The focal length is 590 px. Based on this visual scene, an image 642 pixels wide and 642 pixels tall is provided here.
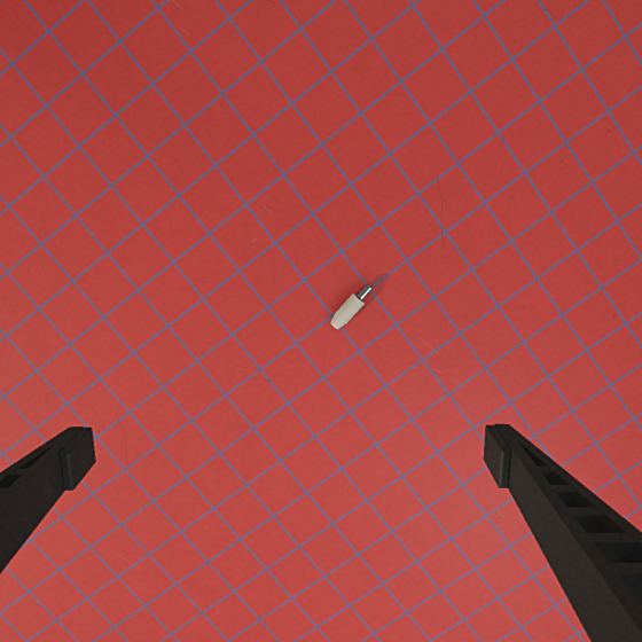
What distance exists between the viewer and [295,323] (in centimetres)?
38.1

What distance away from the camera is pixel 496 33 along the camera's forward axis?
0.344m

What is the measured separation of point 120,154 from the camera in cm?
36.0

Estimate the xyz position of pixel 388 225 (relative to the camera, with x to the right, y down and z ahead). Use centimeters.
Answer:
(4.2, -6.0, 36.8)

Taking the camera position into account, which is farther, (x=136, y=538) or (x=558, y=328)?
(x=136, y=538)

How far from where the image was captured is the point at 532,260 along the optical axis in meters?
0.372

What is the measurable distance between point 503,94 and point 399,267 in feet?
0.392

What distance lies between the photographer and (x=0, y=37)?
0.346 metres

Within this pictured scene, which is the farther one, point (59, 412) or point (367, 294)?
point (59, 412)

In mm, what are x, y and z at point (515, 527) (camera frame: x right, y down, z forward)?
(136, 145, 411)

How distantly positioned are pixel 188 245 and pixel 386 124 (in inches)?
5.65

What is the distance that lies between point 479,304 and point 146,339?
0.218 meters

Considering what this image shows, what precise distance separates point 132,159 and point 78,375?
145mm

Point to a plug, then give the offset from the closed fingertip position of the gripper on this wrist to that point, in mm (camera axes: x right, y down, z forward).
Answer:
[351,307], offset (27, -38, 224)

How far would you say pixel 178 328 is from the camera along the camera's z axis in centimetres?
38.2

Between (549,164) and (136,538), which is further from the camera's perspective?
(136,538)

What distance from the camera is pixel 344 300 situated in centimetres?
37.8

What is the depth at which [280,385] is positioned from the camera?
1.280ft
